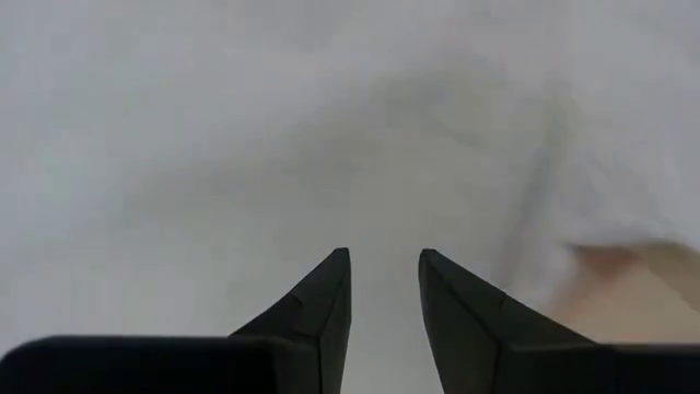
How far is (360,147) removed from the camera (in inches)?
5.39

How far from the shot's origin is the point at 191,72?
0.14 m

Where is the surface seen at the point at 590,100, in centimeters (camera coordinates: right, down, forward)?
(8.1, -3.4, 12.1)

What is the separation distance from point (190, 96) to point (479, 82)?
4.49 inches

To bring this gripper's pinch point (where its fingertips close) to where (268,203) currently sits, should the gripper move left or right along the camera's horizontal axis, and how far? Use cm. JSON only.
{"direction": "left", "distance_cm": 4.5}

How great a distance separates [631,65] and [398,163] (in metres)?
0.08

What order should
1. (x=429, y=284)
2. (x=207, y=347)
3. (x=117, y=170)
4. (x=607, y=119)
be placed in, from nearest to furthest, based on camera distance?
(x=207, y=347) → (x=429, y=284) → (x=607, y=119) → (x=117, y=170)

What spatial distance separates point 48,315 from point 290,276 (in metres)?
0.13

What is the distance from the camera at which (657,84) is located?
0.12 metres

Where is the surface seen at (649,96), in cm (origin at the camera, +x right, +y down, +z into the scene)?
(9.9, -3.4, 11.8)

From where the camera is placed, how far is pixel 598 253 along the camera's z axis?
4.97 inches

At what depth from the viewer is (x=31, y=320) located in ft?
0.57

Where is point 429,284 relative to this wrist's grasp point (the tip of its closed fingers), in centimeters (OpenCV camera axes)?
(0.9, 0.3, -1.7)

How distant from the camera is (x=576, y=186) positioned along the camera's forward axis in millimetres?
125

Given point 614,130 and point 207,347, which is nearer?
point 207,347

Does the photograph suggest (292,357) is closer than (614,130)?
Yes

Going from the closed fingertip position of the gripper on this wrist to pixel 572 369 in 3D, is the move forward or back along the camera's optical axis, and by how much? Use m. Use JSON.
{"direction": "back", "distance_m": 0.067}

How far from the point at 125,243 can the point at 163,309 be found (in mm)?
35

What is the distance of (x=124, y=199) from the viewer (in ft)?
0.52

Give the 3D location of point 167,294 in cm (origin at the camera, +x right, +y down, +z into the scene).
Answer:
(-8.4, 4.3, 16.0)

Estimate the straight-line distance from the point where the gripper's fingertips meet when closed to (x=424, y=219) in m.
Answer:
0.03

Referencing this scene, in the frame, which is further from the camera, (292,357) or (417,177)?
(417,177)

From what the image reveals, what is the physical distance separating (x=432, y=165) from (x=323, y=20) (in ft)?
0.23

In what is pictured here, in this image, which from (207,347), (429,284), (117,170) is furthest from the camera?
(117,170)

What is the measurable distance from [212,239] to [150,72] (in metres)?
0.07

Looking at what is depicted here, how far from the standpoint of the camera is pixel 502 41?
0.12m

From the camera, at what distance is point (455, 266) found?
90mm
